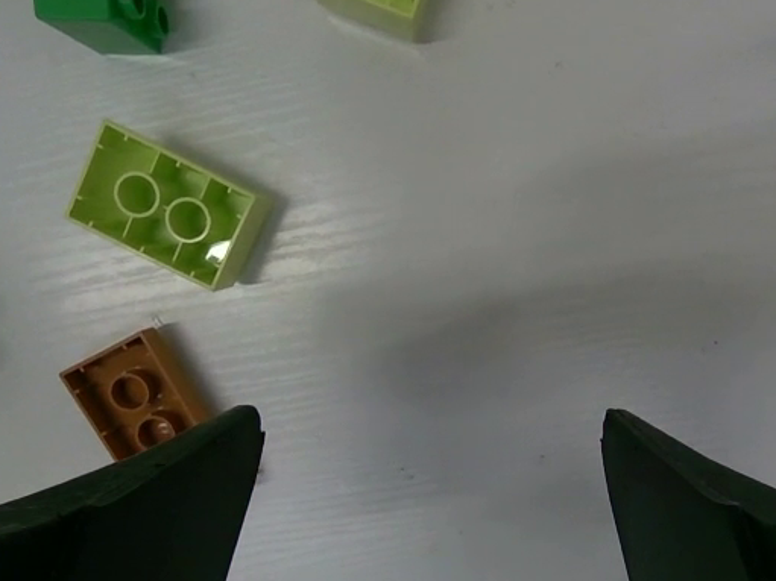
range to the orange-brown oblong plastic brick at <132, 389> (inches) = 7.7
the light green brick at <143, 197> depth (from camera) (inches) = 7.0
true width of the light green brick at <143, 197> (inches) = 1.2
